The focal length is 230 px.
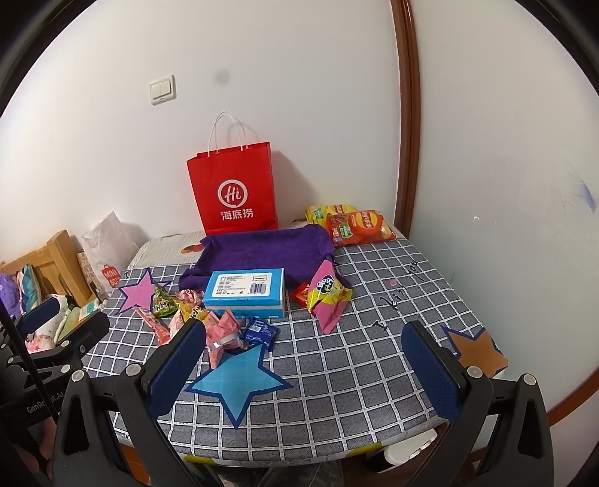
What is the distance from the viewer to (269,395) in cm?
30.0

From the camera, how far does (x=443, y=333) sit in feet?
1.196

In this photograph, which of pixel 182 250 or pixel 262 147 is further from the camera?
pixel 182 250

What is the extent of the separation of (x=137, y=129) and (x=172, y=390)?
0.823 metres

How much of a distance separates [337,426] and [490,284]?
511 mm

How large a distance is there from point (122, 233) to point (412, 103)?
1100 millimetres

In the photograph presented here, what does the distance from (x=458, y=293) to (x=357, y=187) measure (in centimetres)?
49.9

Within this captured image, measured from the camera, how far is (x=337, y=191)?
2.560ft

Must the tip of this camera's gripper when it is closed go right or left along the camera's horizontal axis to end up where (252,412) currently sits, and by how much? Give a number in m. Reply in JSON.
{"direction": "left", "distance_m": 0.077}

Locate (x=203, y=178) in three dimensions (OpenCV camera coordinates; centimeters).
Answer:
(-27.6, -20.9, 56.1)

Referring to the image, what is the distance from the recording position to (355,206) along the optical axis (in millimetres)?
823

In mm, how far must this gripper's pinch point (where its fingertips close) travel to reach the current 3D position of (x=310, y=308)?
291

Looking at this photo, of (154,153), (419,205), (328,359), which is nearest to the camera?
(328,359)

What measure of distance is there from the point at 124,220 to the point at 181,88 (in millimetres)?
530

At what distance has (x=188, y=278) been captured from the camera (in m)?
0.489

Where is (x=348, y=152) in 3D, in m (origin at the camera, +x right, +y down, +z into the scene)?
(0.147, -0.343, 0.707)

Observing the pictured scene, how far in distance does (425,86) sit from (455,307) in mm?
673

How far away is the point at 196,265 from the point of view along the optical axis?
0.530 meters

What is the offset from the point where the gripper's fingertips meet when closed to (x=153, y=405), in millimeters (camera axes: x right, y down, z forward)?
(-54, 16, -75)

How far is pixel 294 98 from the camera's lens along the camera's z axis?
585mm

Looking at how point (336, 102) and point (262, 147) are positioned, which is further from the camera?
point (336, 102)

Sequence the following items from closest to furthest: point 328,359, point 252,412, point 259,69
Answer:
point 252,412, point 328,359, point 259,69

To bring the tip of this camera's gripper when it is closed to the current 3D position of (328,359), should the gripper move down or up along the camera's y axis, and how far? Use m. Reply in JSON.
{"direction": "down", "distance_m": 0.136}

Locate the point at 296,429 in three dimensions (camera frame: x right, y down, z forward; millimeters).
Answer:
(-11, 243, 255)

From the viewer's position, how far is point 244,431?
247 millimetres

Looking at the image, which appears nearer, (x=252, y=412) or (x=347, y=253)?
(x=252, y=412)

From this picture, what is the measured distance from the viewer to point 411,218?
0.813m
